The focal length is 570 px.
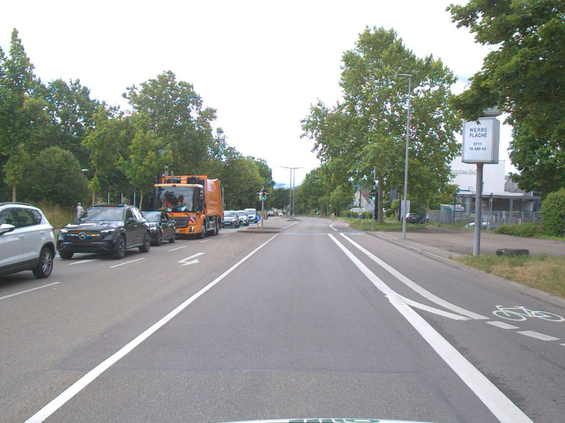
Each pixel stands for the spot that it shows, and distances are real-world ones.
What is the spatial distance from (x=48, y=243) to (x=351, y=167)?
120 ft

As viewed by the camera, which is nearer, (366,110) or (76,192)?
(76,192)

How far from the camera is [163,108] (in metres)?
64.7

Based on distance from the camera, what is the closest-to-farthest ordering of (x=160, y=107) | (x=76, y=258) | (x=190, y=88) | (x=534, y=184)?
(x=76, y=258), (x=534, y=184), (x=160, y=107), (x=190, y=88)

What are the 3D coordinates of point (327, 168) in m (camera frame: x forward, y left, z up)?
(52.13, -4.09, 3.76)

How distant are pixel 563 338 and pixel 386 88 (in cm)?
4199

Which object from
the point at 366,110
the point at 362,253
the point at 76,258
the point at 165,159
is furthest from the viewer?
the point at 366,110

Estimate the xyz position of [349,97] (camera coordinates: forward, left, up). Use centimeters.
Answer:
(5128, -601, 987)

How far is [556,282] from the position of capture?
10.5 metres

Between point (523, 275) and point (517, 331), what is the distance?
528 centimetres

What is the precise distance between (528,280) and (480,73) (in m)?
4.33

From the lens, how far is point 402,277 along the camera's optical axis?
42.7ft

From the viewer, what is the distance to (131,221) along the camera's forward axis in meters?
19.2

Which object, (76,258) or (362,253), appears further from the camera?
(362,253)

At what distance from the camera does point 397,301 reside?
31.0ft

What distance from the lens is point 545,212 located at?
36.0 m

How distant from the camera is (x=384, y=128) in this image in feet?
168

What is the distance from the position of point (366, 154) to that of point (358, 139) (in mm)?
1823

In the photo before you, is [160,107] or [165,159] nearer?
[165,159]

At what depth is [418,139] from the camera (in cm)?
5001

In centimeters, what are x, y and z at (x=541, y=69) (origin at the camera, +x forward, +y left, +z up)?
(1157, -536, 280)

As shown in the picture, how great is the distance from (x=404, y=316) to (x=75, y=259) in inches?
482

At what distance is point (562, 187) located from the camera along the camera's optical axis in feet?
116
